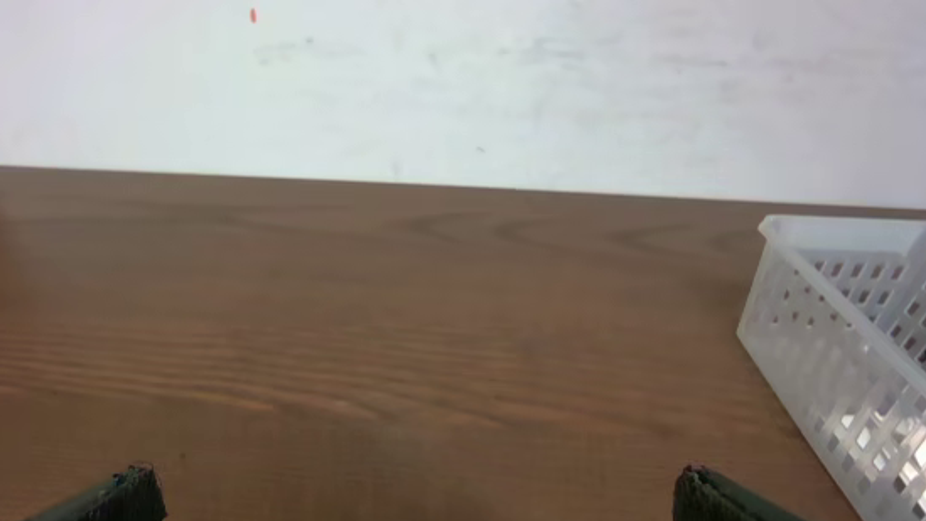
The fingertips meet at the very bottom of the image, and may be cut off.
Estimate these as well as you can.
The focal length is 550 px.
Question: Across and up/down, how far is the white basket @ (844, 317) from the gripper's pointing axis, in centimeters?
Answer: 22.1 right, 5.6 down

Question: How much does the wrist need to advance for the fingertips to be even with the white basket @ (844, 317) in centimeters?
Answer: 17.6

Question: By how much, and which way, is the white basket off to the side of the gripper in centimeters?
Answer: 22.1 right

